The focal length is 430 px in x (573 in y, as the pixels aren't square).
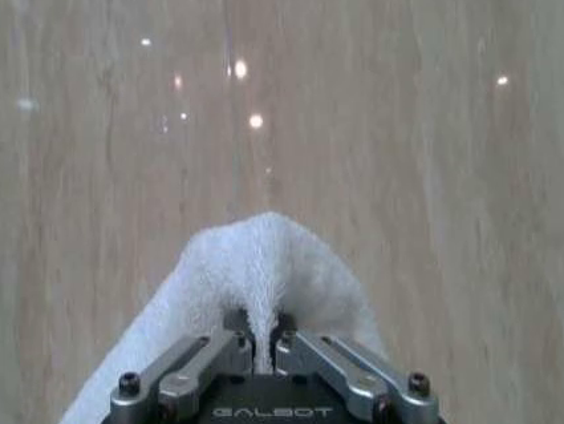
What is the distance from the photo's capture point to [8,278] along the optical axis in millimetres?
297

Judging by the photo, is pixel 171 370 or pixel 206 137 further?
pixel 206 137

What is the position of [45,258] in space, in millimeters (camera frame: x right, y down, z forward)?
(-171, 25, 296)

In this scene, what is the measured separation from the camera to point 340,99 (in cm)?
29.3

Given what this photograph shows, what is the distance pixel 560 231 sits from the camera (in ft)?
0.904

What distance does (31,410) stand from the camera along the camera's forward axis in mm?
287

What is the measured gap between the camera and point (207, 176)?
0.964 feet

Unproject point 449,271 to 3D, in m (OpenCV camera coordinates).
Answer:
(0.102, 0.027, 0.278)

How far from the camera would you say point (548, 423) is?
26.6 cm

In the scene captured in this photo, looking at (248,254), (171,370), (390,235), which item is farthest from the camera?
(390,235)

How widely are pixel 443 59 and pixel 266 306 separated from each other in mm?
182

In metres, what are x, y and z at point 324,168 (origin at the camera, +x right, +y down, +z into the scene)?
(0.027, -0.022, 0.289)

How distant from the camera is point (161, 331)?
0.689ft

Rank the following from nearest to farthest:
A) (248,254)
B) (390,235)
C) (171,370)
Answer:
1. (171,370)
2. (248,254)
3. (390,235)

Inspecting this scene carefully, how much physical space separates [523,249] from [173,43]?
251mm

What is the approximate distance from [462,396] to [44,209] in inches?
11.55

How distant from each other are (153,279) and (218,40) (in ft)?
0.441

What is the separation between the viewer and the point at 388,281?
0.917 ft

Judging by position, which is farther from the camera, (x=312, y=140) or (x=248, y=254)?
(x=312, y=140)

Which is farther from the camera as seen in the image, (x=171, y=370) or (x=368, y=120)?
(x=368, y=120)

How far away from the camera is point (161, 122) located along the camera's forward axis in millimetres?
300

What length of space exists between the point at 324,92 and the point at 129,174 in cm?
14.3

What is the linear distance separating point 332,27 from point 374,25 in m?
0.028
